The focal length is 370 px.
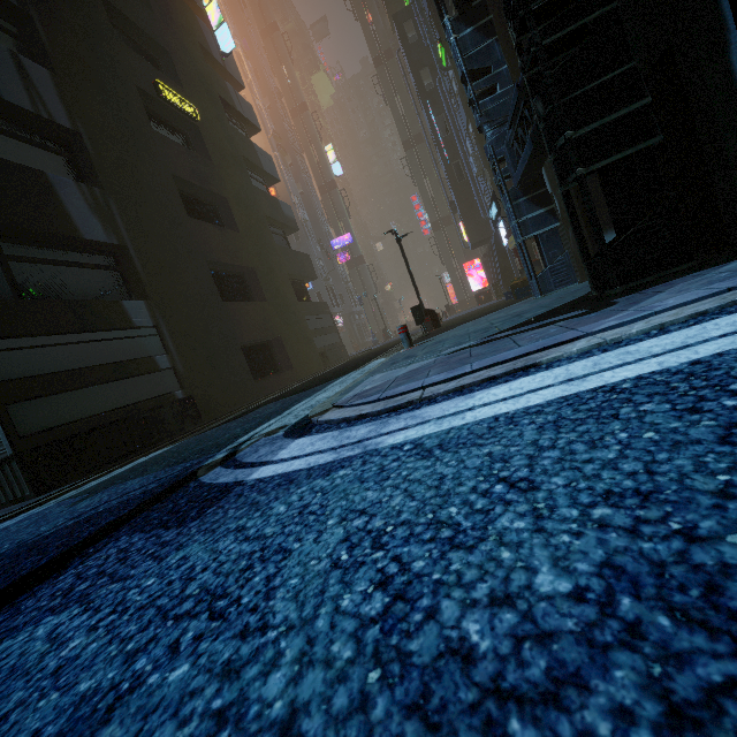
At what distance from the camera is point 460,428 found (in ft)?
5.76

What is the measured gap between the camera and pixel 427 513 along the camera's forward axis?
1108mm

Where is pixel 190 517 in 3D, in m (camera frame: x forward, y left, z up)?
(1.96, 0.95, -0.79)

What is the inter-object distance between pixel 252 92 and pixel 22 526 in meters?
39.0

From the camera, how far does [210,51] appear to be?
1831 cm

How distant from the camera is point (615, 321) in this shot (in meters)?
2.63

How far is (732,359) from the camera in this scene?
1.38 meters

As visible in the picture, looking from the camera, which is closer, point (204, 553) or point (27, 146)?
point (204, 553)

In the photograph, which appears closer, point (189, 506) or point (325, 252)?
point (189, 506)

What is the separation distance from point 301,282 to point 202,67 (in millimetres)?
10496

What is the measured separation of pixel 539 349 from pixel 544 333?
713mm

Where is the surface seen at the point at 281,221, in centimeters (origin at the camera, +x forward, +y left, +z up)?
(1967, 464, 784)

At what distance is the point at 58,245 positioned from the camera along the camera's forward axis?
830 centimetres

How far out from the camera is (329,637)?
77 cm

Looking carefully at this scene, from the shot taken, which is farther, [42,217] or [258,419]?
[42,217]

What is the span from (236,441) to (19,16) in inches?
508

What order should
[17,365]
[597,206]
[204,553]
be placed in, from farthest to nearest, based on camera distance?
[597,206] > [17,365] > [204,553]

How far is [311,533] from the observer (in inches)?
49.5

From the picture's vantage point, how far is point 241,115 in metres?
19.6

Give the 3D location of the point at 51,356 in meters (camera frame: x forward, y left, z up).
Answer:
(7.11, 6.12, 0.23)

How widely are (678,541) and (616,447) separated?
44cm

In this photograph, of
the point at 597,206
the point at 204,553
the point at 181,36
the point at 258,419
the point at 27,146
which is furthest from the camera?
the point at 181,36

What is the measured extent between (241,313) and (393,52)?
45.7 metres
